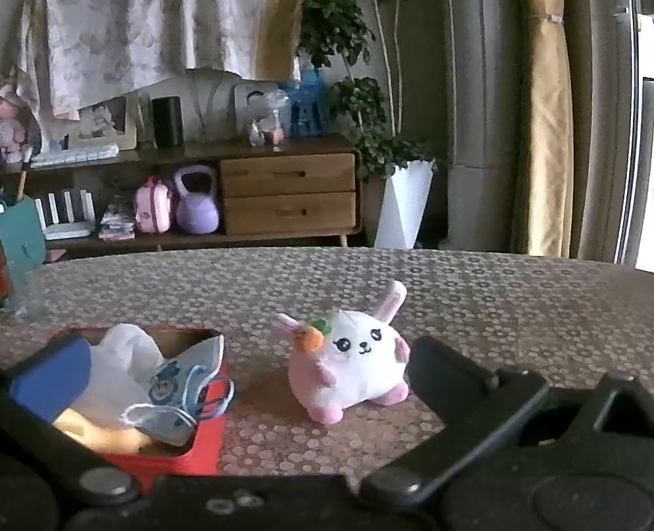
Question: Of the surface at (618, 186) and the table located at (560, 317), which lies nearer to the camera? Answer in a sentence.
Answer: Between the surface at (618, 186) and the table located at (560, 317), the one that comes first in depth is the table located at (560, 317).

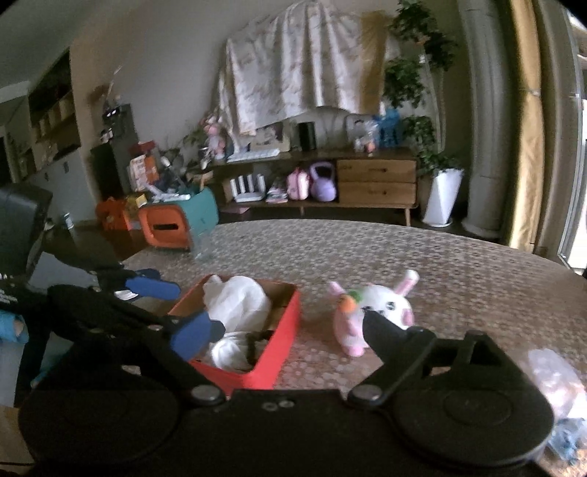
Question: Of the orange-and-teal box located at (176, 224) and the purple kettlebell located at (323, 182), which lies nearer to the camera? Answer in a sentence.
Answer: Between the orange-and-teal box located at (176, 224) and the purple kettlebell located at (323, 182), the one that comes first in depth is the orange-and-teal box.

